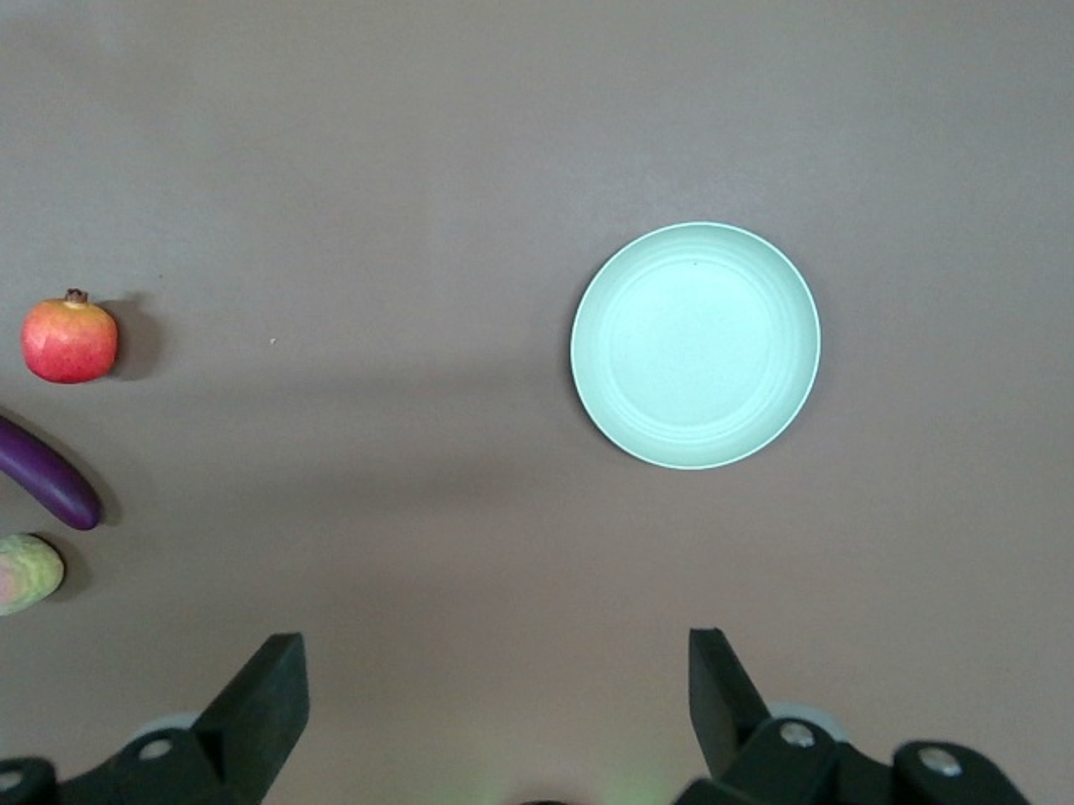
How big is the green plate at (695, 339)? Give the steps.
Actual size ~ 22.5 cm
Opposite edges: (606, 435), (784, 257)
Apparent size = sqrt((784 - 606)**2 + (435 - 257)**2) = 252 px
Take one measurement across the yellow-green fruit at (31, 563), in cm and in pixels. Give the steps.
Actual size ~ 6.8 cm
Opposite edges: (31, 535), (31, 604)
Apparent size = 604 - 535 = 69 px
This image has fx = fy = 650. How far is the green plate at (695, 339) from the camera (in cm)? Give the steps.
Distance = focal length * actual size / apparent size = 650 * 22.5 / 252 = 58.0 cm
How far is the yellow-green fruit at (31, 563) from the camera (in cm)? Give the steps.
Distance = focal length * actual size / apparent size = 650 * 6.8 / 69 = 64.1 cm
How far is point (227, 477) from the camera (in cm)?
65.2
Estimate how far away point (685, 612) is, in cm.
65.5
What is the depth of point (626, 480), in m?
0.634
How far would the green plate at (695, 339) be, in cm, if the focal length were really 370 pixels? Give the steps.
Distance = focal length * actual size / apparent size = 370 * 22.5 / 252 = 33.0 cm
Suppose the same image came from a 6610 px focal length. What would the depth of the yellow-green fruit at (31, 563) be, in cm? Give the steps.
Distance = focal length * actual size / apparent size = 6610 * 6.8 / 69 = 651.4 cm
